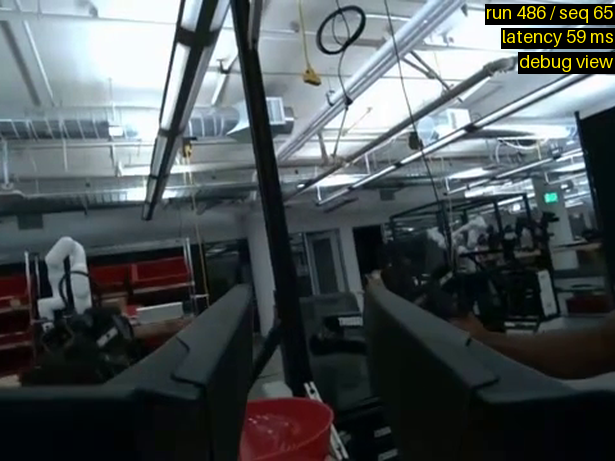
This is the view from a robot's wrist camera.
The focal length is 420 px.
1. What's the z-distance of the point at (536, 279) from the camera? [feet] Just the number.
15.2
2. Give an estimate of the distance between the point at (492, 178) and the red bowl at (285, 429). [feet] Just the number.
17.0
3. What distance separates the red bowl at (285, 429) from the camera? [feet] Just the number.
2.2
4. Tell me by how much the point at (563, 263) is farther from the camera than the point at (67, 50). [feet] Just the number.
6.5
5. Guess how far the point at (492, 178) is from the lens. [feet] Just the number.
17.1
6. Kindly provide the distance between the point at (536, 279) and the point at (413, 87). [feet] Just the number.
8.1
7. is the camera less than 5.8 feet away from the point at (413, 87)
nope
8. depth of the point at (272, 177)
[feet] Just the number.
2.7
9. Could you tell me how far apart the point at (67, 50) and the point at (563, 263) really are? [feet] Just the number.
17.2
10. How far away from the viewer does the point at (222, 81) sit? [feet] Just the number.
11.4
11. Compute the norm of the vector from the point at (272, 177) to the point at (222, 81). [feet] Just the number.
9.6
